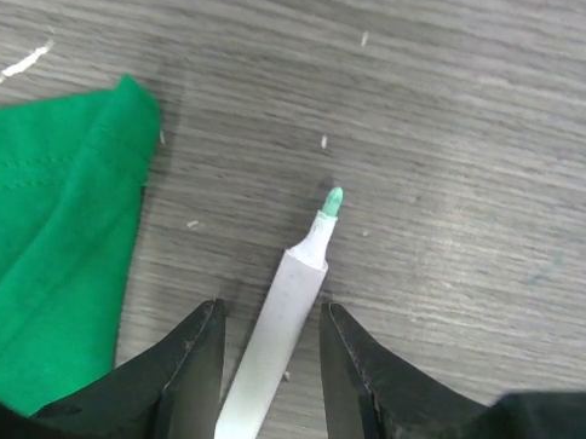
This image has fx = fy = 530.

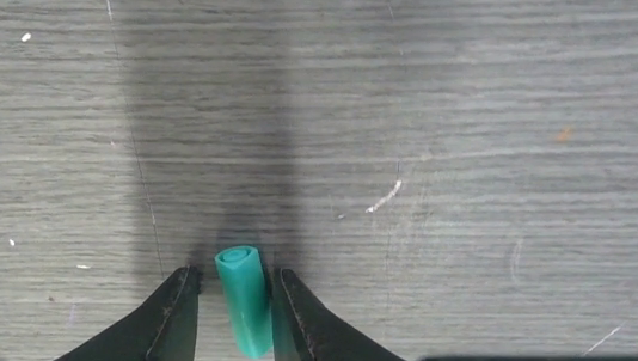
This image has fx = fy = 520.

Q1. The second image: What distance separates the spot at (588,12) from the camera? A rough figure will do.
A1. about 14cm

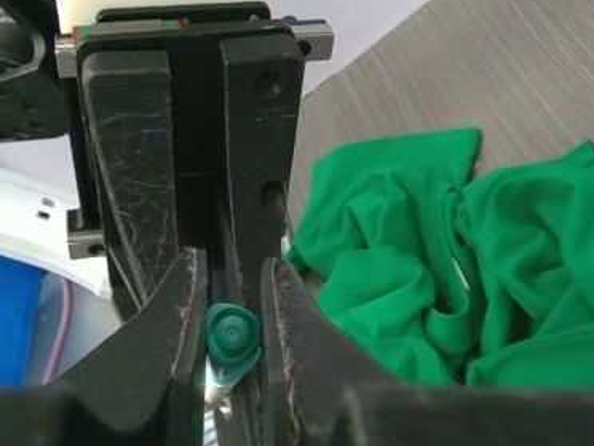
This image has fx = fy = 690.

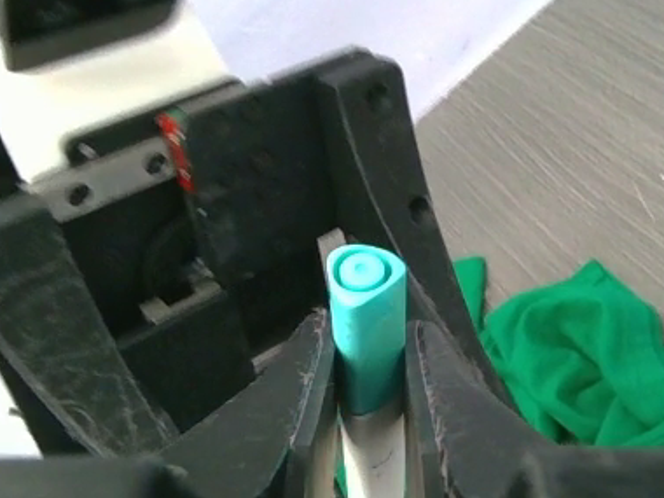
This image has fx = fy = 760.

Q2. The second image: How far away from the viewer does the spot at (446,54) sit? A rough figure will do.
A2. about 14cm

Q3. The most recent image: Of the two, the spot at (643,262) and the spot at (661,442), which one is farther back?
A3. the spot at (643,262)

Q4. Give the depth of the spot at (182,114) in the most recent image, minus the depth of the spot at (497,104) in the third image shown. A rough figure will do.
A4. -34cm

